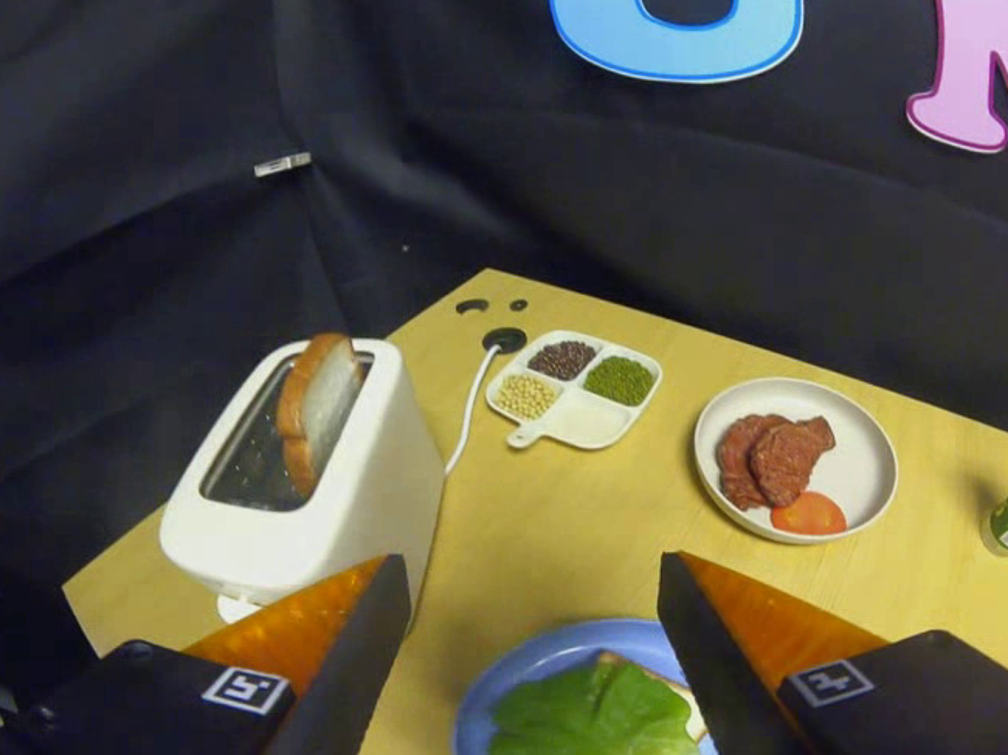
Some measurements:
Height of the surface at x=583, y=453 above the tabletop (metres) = 0.000
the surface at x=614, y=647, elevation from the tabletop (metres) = 0.018
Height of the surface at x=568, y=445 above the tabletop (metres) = 0.000
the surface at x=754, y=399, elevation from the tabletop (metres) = 0.021
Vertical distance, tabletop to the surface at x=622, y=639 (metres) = 0.023
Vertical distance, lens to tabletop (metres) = 0.381
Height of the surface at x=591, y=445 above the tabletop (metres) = 0.017
